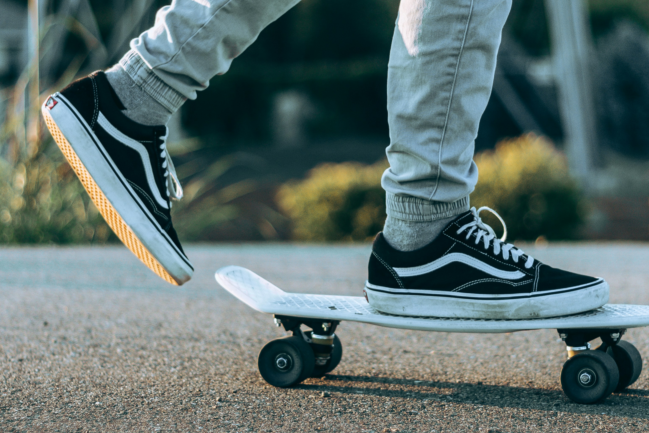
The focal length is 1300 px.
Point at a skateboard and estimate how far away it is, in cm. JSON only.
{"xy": [329, 313], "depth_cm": 158.9}
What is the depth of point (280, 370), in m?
1.574
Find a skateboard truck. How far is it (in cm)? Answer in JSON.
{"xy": [587, 336], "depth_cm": 157.0}
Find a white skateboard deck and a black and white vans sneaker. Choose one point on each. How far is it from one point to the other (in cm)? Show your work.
White skateboard deck: at (365, 313), depth ≈ 158.8 cm
Black and white vans sneaker: at (474, 278), depth ≈ 157.2 cm
Gap across the image ≈ 13.9 cm
Depth gap = 158.8 - 157.2 = 1.6 cm
Total distance = √(gap across the image² + depth gap²) = √(13.9² + 1.6²) = 14.0 cm
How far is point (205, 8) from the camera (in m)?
1.572
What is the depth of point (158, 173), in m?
1.628
